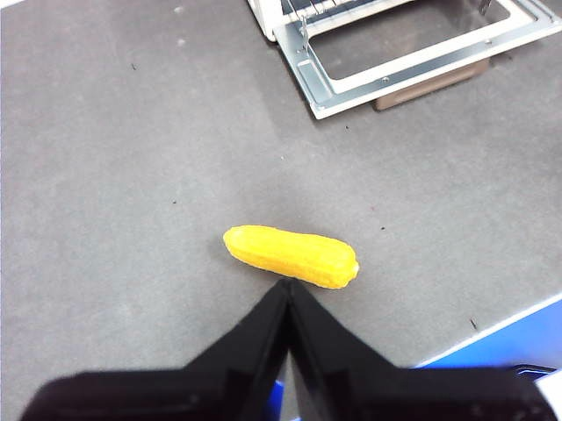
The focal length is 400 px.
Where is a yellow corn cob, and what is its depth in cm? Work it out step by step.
Pixel: (320, 260)
Edge pixels: (227, 232), (357, 271)
Apparent size = sqrt((357 - 227)**2 + (271 - 232)**2) = 136 px
True size ~ 13.0 cm
Distance from the camera = focal length * true size / apparent size = 400 * 13.0 / 136 = 38.2 cm
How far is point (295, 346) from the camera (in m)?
0.106
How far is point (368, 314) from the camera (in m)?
0.363
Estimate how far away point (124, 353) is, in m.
0.381
